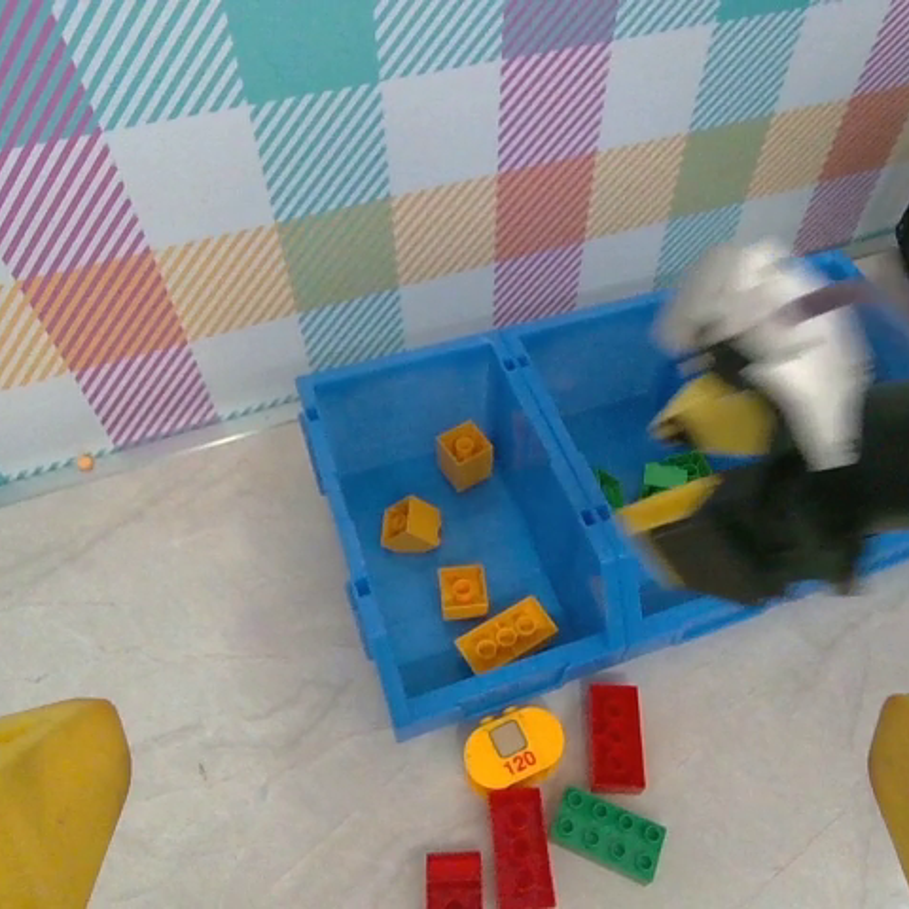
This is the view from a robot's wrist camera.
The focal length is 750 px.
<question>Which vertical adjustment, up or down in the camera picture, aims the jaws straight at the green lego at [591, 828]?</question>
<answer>Should be down.</answer>
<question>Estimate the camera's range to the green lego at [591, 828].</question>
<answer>About 44 cm.</answer>
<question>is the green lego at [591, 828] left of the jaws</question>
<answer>No.</answer>
